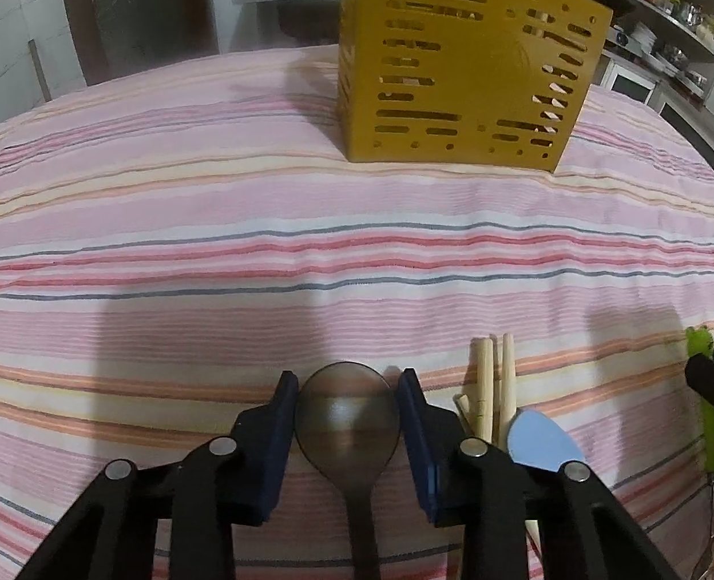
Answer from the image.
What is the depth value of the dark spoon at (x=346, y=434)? 10.8 centimetres
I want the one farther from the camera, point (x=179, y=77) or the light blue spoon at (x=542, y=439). point (x=179, y=77)
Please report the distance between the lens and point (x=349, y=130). 18.6 centimetres
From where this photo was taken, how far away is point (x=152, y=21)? 93.9 centimetres
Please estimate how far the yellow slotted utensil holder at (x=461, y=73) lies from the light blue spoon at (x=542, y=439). 17.5 centimetres
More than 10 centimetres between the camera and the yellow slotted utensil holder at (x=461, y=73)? yep
